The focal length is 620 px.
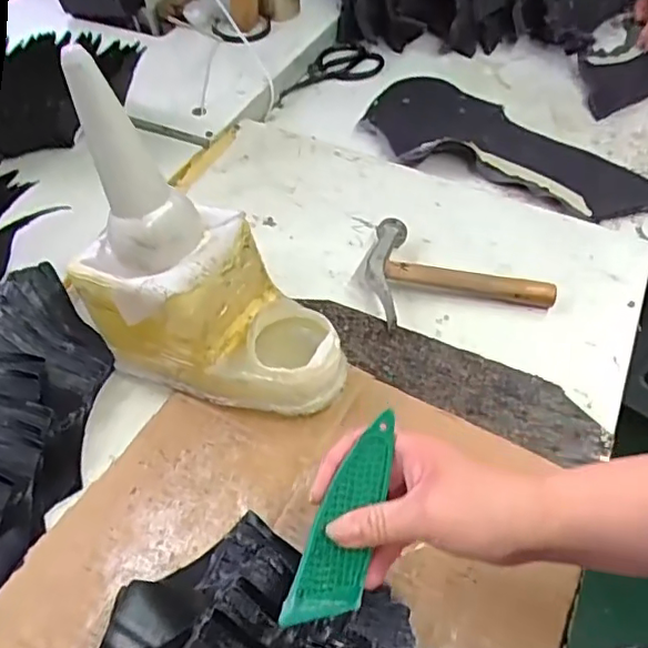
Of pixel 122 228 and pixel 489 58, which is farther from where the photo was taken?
pixel 489 58

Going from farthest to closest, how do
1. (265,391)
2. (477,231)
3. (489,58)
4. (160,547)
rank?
(489,58)
(477,231)
(265,391)
(160,547)

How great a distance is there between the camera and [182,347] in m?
0.48

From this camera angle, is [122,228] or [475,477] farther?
[122,228]

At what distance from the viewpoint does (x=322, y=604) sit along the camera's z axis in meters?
0.34

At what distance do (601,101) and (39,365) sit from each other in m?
0.86

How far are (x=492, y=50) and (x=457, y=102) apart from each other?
0.20 meters

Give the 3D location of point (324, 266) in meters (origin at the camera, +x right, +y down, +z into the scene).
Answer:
(0.001, -0.060, 0.650)

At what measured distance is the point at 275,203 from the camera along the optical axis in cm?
70.4

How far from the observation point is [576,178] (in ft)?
2.54

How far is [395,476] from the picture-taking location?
36.8 cm

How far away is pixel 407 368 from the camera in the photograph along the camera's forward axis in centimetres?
54.8

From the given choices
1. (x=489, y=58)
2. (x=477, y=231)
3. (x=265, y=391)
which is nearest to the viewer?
(x=265, y=391)

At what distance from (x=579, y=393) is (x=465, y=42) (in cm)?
71.2

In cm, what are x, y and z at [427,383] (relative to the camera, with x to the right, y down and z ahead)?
(9.0, 5.2, 53.9)

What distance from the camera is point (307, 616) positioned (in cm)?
34.0

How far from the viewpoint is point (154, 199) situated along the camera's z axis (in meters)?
0.46

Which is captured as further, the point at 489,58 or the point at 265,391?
the point at 489,58

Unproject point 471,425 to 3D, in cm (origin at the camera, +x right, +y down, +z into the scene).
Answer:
(11.9, 8.2, 50.3)

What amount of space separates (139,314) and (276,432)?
0.14m

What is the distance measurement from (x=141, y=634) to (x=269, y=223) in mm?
443

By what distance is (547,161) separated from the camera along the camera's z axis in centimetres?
80.2

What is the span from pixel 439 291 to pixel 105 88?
357 millimetres
